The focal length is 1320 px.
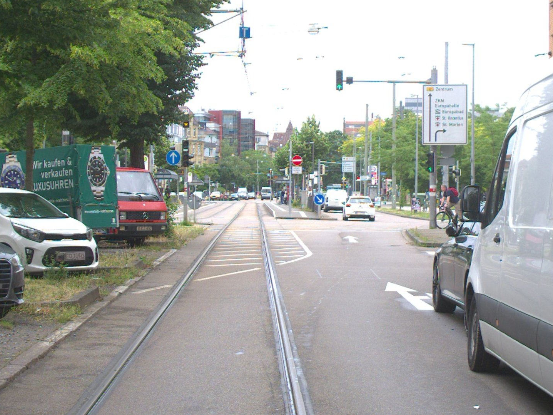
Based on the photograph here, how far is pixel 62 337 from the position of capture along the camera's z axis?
517 inches

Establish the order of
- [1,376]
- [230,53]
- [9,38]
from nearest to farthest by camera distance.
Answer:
[1,376] < [9,38] < [230,53]

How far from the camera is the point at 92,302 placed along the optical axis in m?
16.1

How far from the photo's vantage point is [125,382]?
10367 millimetres

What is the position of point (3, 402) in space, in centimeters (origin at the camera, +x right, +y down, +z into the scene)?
(-194, 137, 937)

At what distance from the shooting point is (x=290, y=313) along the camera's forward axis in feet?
53.8

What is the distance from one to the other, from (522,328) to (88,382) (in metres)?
3.45

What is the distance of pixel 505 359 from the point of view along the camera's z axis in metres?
10.3

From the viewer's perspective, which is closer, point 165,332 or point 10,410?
point 10,410

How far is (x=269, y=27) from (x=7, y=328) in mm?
23462

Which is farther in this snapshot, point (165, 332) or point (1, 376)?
point (165, 332)

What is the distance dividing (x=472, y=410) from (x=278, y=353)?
3.26 meters

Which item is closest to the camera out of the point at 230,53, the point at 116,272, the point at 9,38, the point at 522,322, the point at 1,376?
the point at 522,322

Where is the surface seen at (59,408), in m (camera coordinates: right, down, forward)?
(-1.49, 1.38, 9.09)

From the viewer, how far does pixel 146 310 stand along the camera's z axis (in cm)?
1646

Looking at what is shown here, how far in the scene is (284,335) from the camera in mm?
14035

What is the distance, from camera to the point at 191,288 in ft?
67.1

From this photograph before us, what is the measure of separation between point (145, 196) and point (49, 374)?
20450 millimetres

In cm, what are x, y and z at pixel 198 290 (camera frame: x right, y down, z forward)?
(-118, 124, 2002)

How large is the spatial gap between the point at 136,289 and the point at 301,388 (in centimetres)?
950

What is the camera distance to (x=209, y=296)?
18.6m

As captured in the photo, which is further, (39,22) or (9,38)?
(9,38)

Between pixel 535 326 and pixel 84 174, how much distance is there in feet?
67.0
